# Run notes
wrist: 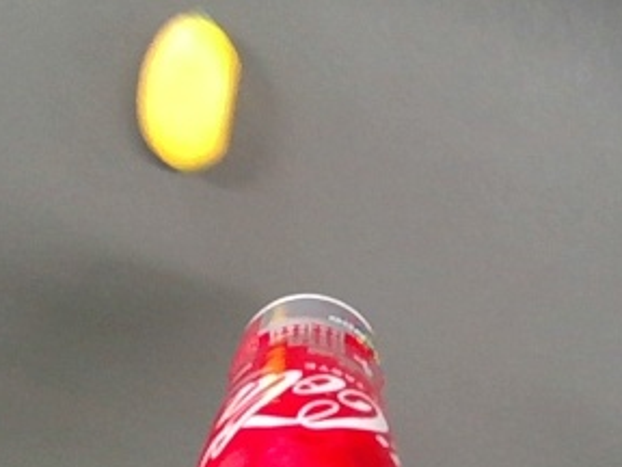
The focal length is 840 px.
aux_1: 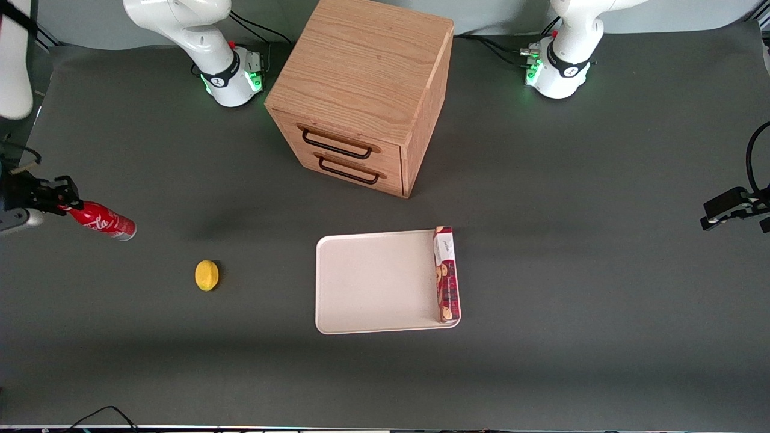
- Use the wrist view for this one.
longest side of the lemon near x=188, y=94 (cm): 9.5
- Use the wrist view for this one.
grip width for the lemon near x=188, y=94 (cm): 6.2
